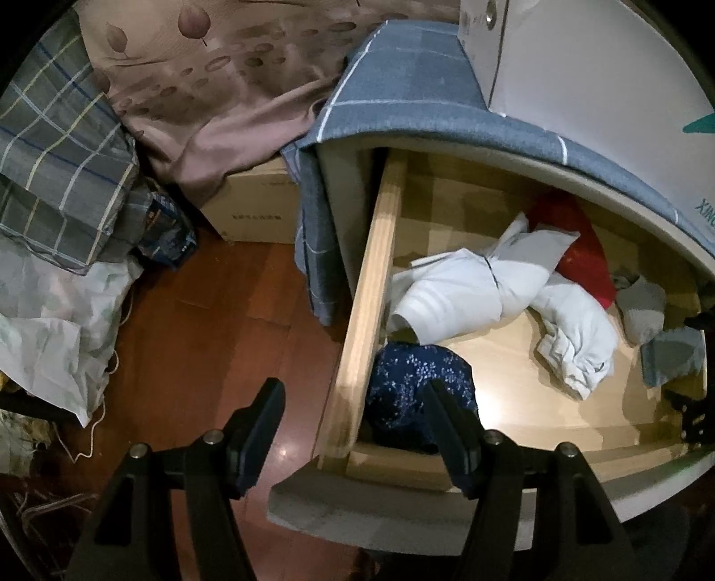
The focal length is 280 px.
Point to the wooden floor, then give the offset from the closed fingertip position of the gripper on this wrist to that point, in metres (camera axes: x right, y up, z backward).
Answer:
[214,339], offset (-0.335, -0.044, -0.473)

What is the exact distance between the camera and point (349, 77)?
0.145 meters

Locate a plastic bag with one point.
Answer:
(49, 322)

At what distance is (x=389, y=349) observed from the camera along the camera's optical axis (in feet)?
0.644

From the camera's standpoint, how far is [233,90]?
40.0 cm

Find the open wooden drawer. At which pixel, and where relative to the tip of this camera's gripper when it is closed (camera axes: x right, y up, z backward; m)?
[366, 304], offset (0.008, 0.037, -0.029)

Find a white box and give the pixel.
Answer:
[581,58]

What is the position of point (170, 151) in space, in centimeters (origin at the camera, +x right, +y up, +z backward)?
(-45.8, 39.1, -49.5)

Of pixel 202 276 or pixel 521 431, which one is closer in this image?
pixel 521 431

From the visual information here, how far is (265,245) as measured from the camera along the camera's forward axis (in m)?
0.682

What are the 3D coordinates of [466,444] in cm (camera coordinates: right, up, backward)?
(3.3, -4.0, -6.9)

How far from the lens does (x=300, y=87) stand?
397mm

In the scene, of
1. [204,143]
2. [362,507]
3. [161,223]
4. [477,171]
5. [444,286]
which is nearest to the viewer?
[362,507]

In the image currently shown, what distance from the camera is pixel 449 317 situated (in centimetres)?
18.0

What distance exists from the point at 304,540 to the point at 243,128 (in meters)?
0.881

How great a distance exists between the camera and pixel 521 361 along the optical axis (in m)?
0.211

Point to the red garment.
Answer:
(578, 245)

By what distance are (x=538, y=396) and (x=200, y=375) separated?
661 mm

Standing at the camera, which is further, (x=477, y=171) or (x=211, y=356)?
(x=211, y=356)

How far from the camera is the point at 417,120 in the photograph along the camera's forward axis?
111 mm

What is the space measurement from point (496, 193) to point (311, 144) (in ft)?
0.815

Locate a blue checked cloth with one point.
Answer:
(402, 98)

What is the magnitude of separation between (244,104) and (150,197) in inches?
11.91
